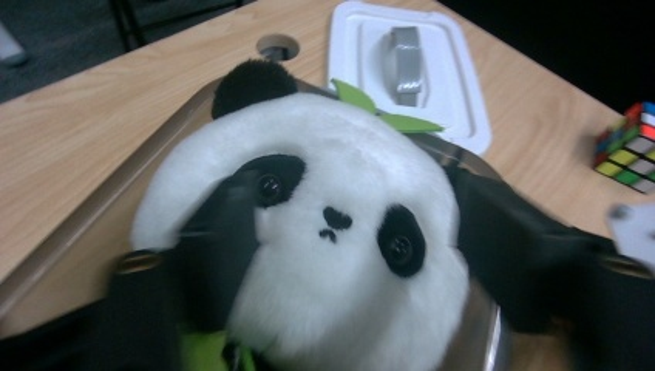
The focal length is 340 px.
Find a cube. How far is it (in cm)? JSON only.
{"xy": [624, 156], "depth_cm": 32.6}
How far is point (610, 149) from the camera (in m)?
0.337
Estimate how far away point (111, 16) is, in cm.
129.8
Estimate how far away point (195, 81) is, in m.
0.341
